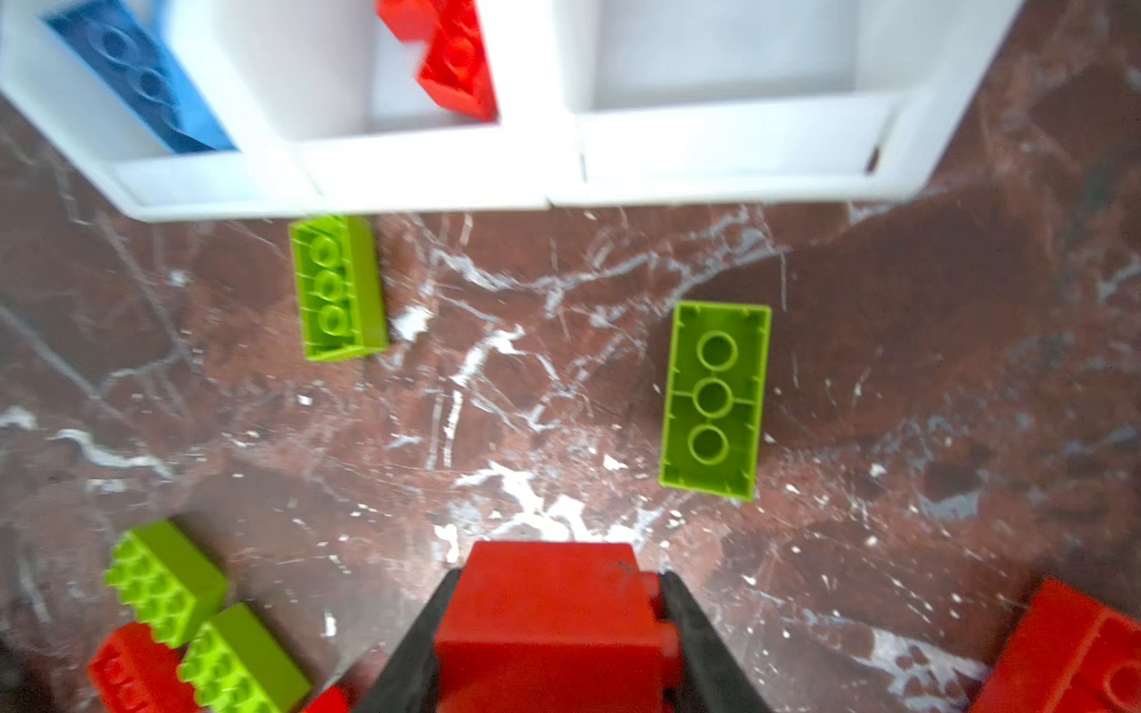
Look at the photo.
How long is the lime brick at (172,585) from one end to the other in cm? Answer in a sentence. The longest measurement of the lime brick at (172,585) is around 6.9 centimetres.
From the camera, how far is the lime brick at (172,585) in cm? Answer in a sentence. The lime brick at (172,585) sits 22.3 centimetres from the camera.
